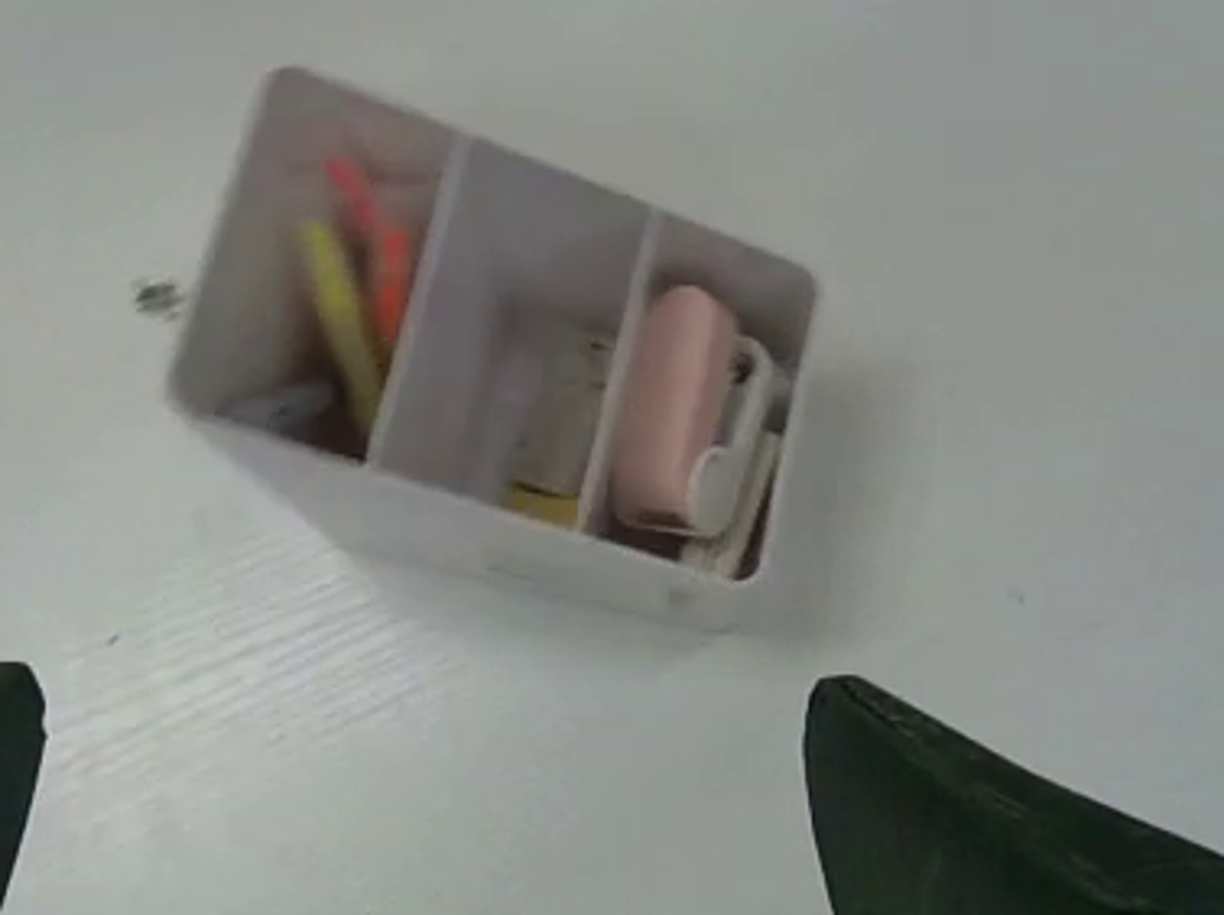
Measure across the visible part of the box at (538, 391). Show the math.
Physical size: about 16.7 cm
Opposite edges: (204, 263), (790, 487)
Size in the image = sqrt((790 - 204)^2 + (487 - 263)^2) = 627 px
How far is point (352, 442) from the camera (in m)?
0.384
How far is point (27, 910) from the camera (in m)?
0.406
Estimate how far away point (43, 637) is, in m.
0.428
